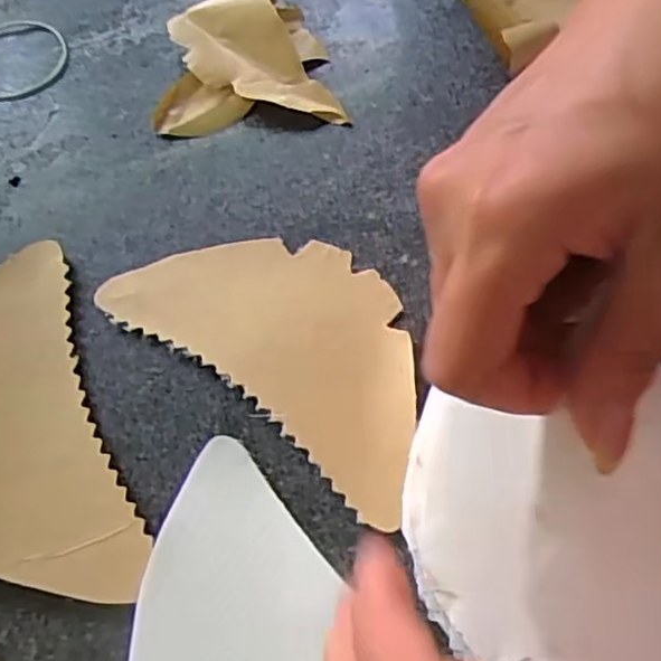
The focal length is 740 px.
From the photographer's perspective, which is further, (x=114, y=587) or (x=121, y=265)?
(x=121, y=265)

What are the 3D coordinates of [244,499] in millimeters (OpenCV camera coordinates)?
(-31, 61, 268)

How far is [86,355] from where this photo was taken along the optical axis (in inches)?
11.85

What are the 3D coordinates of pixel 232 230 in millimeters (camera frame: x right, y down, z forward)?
(-42, -43, 320)

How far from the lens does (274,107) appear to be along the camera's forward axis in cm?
34.0

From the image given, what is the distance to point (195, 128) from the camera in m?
0.344

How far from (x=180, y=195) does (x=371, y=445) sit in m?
0.144

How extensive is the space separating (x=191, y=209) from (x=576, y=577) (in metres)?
0.219

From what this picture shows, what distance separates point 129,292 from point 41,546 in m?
0.104

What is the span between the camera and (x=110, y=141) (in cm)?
34.7

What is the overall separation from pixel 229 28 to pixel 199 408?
18.8 centimetres

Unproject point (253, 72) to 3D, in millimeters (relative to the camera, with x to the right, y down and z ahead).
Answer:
(-36, -121, 348)

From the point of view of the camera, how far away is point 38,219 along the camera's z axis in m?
0.332

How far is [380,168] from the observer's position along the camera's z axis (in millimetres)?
327

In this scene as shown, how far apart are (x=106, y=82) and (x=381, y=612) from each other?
0.972 feet

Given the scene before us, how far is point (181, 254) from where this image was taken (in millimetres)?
316

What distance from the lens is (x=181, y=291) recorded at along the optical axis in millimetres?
305

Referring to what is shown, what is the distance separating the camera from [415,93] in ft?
1.130

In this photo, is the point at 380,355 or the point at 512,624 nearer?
the point at 512,624

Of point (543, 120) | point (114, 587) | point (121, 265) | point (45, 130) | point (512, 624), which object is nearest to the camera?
point (543, 120)

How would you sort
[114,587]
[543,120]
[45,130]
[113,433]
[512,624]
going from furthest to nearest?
[45,130], [113,433], [114,587], [512,624], [543,120]

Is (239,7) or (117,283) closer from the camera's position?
(117,283)

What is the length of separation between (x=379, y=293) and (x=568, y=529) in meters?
0.134
